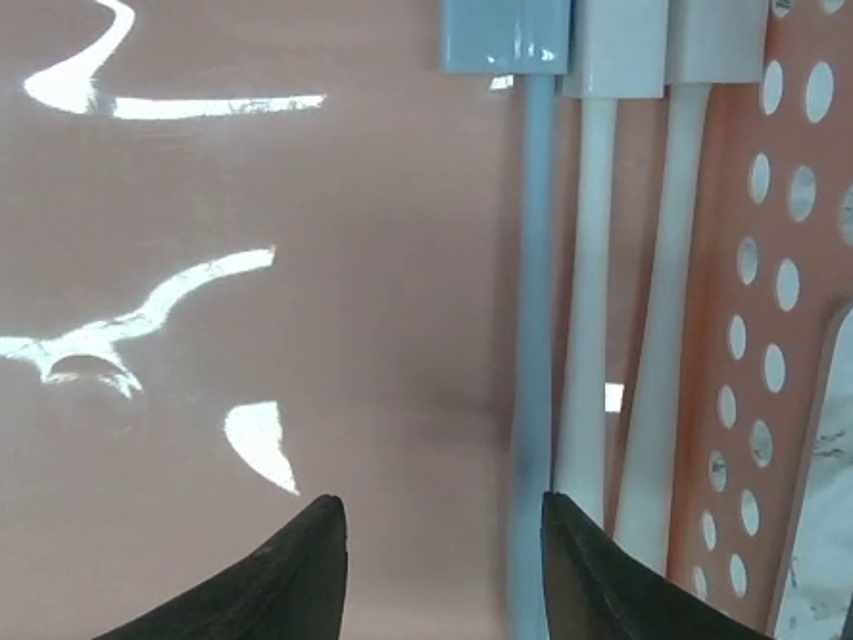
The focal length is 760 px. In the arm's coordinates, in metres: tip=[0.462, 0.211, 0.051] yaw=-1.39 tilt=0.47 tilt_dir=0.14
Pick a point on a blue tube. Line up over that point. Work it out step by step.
Blue tube: at (533, 385)
Going straight down, the gripper lands at: (445, 446)
Error right in the picture ≈ 0.020 m
Error up in the picture ≈ 0.017 m
Picture right, in the arm's axes = (cos(yaw), sin(yaw)) = (cos(-1.39), sin(-1.39)) = (0.180, -0.984)
Picture up, in the arm's axes = (-sin(yaw), cos(yaw)) = (0.984, 0.180)
Move = error right × picture right + error up × picture up = 0.020 × (0.180, -0.984) + 0.017 × (0.984, 0.180) = (0.020, -0.017) m
Target = tip + move = (0.462, 0.211) + (0.020, -0.017) = (0.482, 0.194) m
Length of the move = √(0.020² + (-0.017)²) = 0.026 m
Lined up to begin with (within 0.02 m)? 0.026 ≥ 0.02, so no
